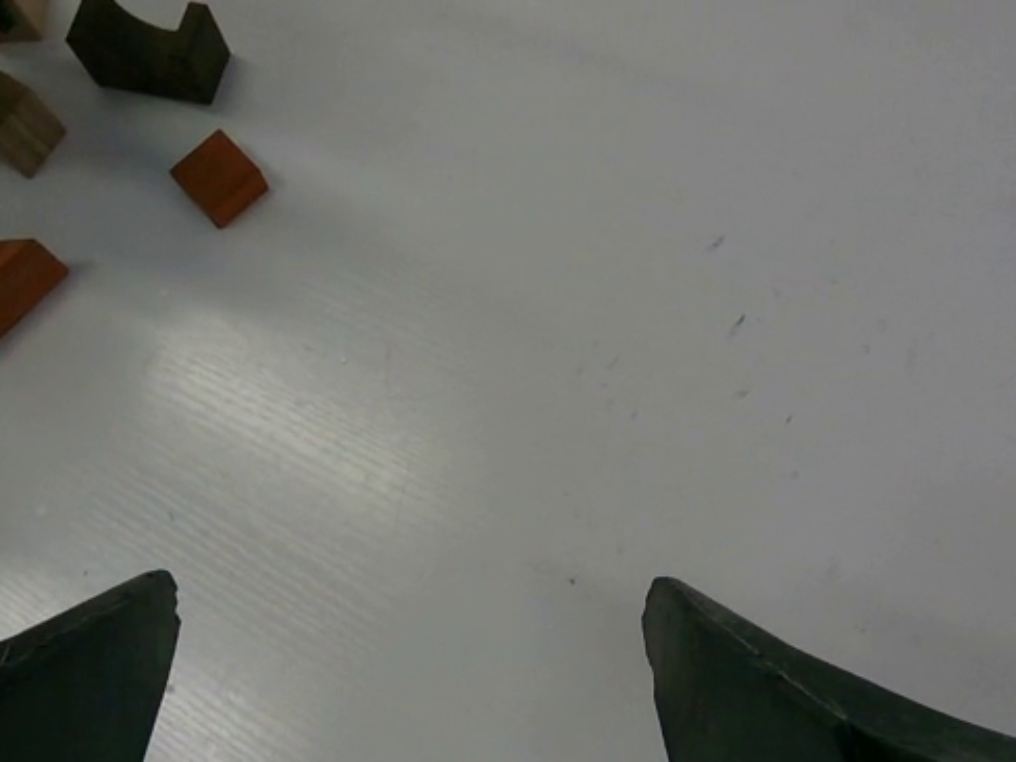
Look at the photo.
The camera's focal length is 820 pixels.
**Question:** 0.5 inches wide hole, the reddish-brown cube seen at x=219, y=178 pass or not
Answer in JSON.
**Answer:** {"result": false}

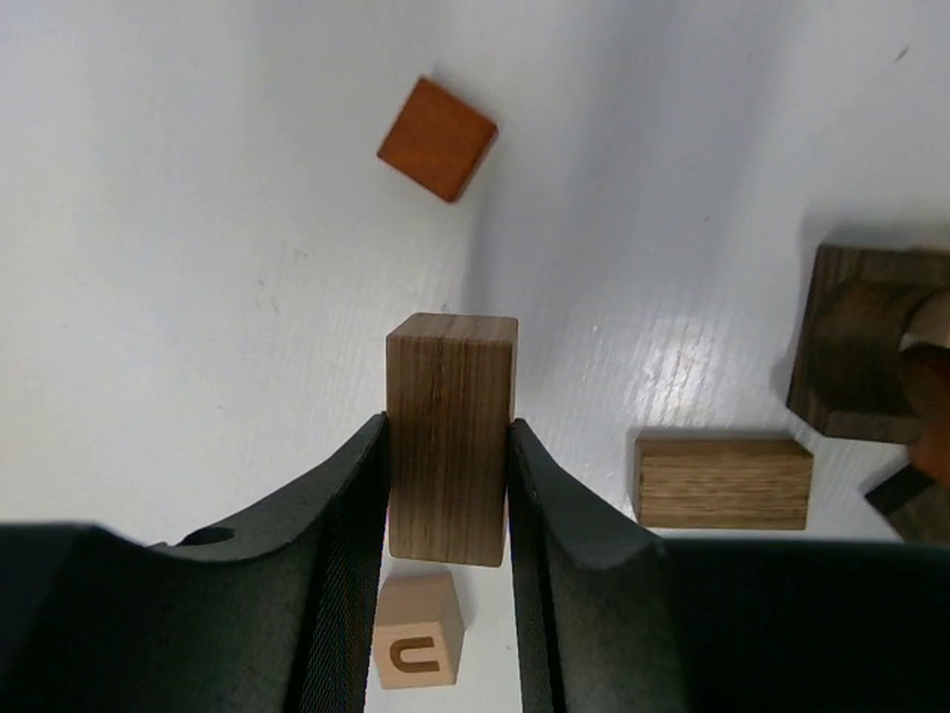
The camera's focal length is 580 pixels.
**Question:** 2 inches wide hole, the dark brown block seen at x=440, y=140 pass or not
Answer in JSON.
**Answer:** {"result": true}

